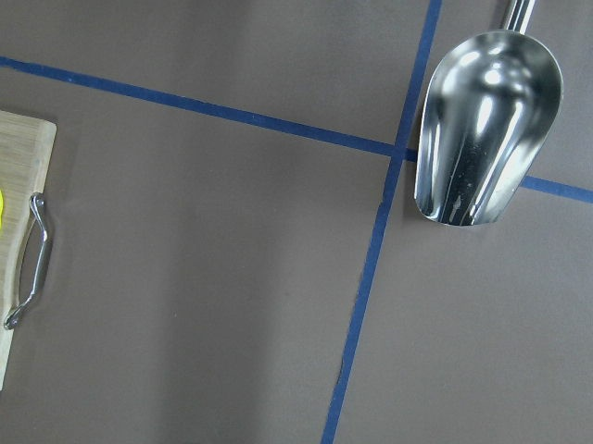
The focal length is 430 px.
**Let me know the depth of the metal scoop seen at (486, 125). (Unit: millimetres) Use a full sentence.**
The metal scoop seen at (486, 125) is at a depth of 324 mm.

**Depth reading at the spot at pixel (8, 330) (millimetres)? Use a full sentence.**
From where the picture was taken, the spot at pixel (8, 330) is about 368 mm away.

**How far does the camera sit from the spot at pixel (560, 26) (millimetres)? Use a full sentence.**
Relative to the camera, the spot at pixel (560, 26) sits at a depth of 352 mm.

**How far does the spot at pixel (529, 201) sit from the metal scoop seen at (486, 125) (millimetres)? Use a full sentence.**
distance from the metal scoop seen at (486, 125) to the spot at pixel (529, 201) is roughly 81 mm

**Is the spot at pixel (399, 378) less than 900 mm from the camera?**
Yep

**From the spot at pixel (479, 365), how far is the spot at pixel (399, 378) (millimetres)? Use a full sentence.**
The spot at pixel (479, 365) and the spot at pixel (399, 378) are 67 mm apart.

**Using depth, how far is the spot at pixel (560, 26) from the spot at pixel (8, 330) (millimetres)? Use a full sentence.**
The Euclidean distance from the spot at pixel (560, 26) to the spot at pixel (8, 330) measures 531 mm.

